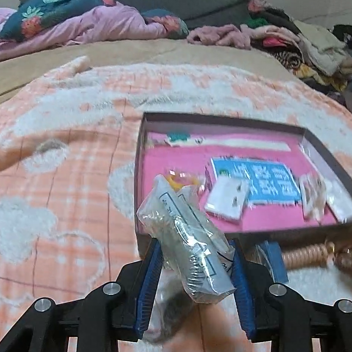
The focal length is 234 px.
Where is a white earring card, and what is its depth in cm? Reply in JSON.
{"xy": [228, 200], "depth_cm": 26.2}
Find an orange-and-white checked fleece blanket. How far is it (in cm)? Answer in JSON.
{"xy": [16, 191], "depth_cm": 23.9}
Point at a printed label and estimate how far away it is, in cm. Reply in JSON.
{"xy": [190, 248], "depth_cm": 11.0}
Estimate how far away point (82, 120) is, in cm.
37.2
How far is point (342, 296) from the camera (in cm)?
20.4
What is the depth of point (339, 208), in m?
0.281
